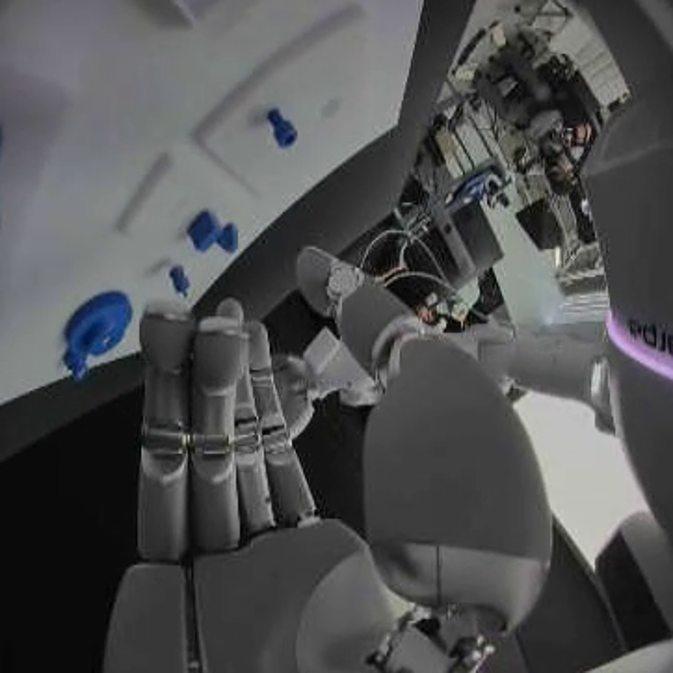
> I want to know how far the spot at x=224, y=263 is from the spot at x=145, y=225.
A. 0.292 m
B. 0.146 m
B
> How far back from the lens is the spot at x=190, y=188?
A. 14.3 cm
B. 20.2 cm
A
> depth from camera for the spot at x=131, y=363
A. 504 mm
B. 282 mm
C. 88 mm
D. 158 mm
B
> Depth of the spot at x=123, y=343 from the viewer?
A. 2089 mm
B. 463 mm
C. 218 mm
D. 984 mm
C
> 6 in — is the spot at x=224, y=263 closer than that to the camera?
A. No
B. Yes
A
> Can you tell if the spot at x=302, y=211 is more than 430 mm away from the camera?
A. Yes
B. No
B
